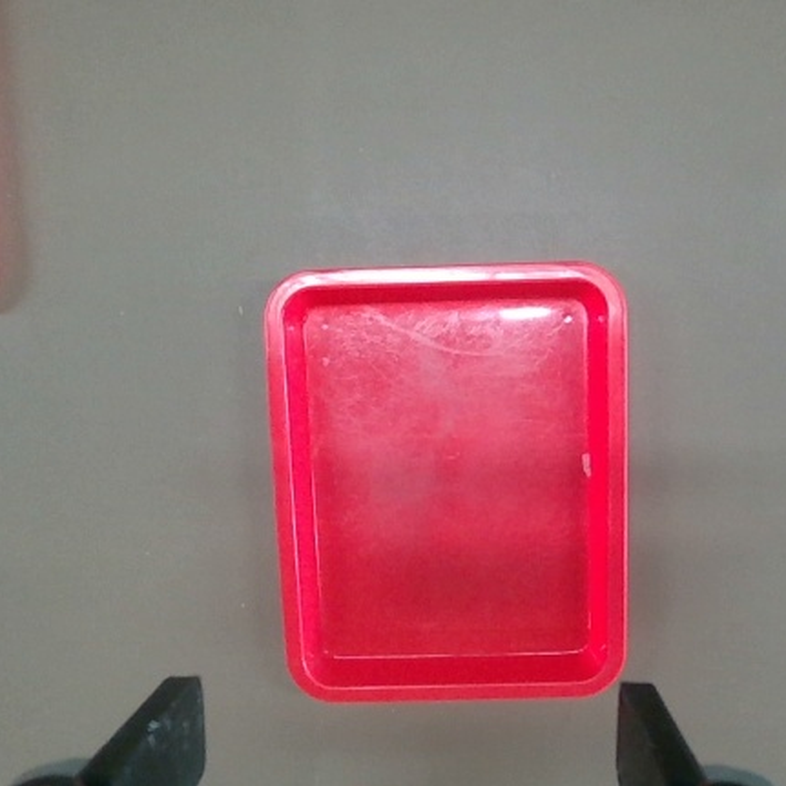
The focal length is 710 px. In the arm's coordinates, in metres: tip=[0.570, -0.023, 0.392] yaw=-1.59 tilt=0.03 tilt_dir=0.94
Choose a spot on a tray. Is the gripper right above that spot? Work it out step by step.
Tray: pixel (440, 493)
Spot straight below the gripper: (456, 466)
Error right in the picture ≈ -0.013 m
Error up in the picture ≈ -0.021 m
Picture right, in the arm's axes = (cos(yaw), sin(yaw)) = (cos(-1.59), sin(-1.59)) = (-0.019, -1.000)
Picture up, in the arm's axes = (-sin(yaw), cos(yaw)) = (1.000, -0.019)
Move = error right × picture right + error up × picture up = -0.013 × (-0.019, -1.000) + (-0.021) × (1.000, -0.019) = (-0.021, 0.013) m
Goal = tip + move = (0.570, -0.023) + (-0.021, 0.013) = (0.549, -0.010) m
Length of the move = √((-0.021)² + 0.013²) = 0.025 m
Lined up (within 0.02 m)? 0.025 ≥ 0.02, so no
